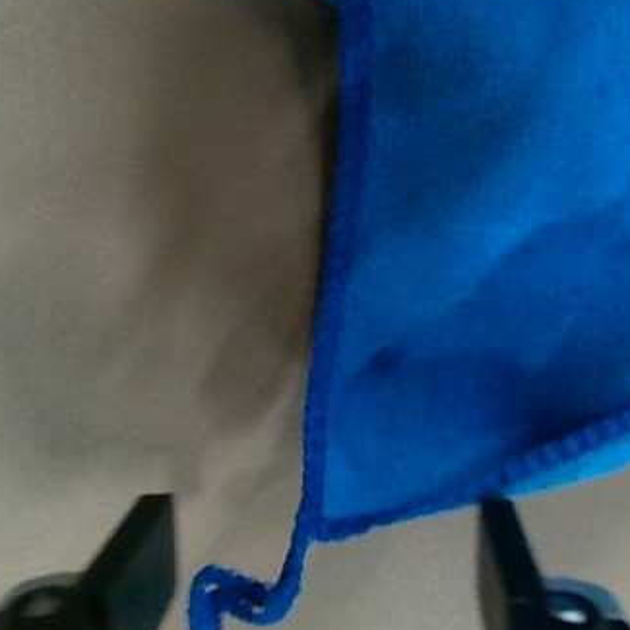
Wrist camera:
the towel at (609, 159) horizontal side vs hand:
Right.
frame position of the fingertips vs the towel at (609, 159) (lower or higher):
Lower.
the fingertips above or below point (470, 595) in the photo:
Above.
